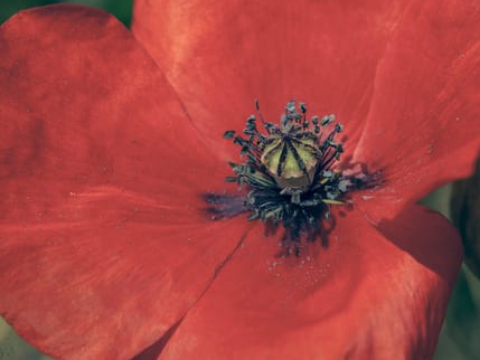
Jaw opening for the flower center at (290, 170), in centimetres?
Close to 1.9 cm.
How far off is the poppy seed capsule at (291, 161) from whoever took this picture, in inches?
Estimated at 7.3 in.
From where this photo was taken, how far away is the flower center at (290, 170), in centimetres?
Depth: 18.6 cm.
